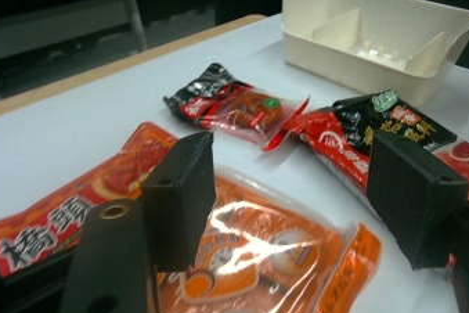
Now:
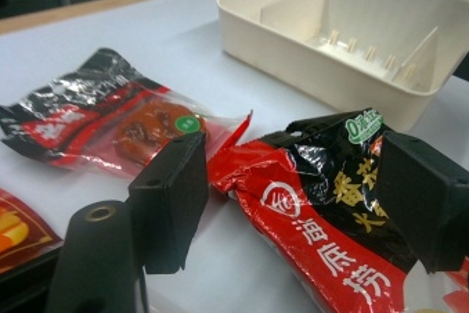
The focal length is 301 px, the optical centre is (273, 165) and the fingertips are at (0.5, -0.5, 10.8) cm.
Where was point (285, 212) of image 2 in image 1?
[334, 147]
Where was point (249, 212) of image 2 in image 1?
[313, 144]
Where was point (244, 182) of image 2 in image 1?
[309, 128]
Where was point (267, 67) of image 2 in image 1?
[317, 70]
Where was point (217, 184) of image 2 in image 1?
[294, 130]
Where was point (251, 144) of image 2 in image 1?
[311, 112]
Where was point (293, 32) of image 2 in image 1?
[336, 45]
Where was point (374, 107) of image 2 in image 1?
[392, 88]
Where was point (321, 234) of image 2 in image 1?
[356, 157]
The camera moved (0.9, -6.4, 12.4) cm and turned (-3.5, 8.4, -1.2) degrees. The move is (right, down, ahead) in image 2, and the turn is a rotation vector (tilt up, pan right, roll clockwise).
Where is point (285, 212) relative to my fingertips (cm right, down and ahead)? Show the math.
Same point in image 1: (334, 147)
Lens distortion: small
Without the rotation = (334, 147) rotated by (3.5, -8.4, 1.2) degrees = (290, 130)
Parallax in y = 130 - 212 = -82 px
Pixels from centre = 130 - 165 = -35 px
Depth = (focal length * move down - pixels from centre * move ahead) / parallax = (301 * (-6.4) - (-35) * 12.4) / (-82) = (-1926.4 - (-434)) / (-82) = -1492.4 / (-82) = 18.2 cm
Right of the camera = (x - centre x) * depth / focal length = (285 - 273) * 18.2 / 301 = 0.7 cm
Down from the camera = (y - centre y) * depth / focal length = (212 - 165) * 18.2 / 301 = 2.8 cm
Offset = (right, down, depth) - fingertips = (0.7, 2.8, 18.2) - (0.5, -0.5, 10.8) = (0.2, 3.3, 7.4) cm
If I closed now, would that point be between the fingertips? no
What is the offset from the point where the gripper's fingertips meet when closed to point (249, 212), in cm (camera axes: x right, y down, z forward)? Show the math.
Same point in image 1: (313, 144)
Lens distortion: small
Without the rotation = (313, 144) rotated by (3.5, -8.4, 1.2) degrees = (269, 126)
Parallax in y = 126 - 212 = -86 px
Pixels from centre = 126 - 165 = -39 px
Depth = (focal length * move down - pixels from centre * move ahead) / parallax = (301 * (-6.4) - (-39) * 12.4) / (-86) = (-1926.4 - (-483.6)) / (-86) = -1442.8 / (-86) = 16.8 cm
Right of the camera = (x - centre x) * depth / focal length = (249 - 273) * 16.8 / 301 = -1.3 cm
Down from the camera = (y - centre y) * depth / focal length = (212 - 165) * 16.8 / 301 = 2.6 cm
Offset = (right, down, depth) - fingertips = (-1.3, 2.6, 16.8) - (0.5, -0.5, 10.8) = (-1.8, 3.1, 6.0) cm
If I closed now, would that point be between the fingertips? no
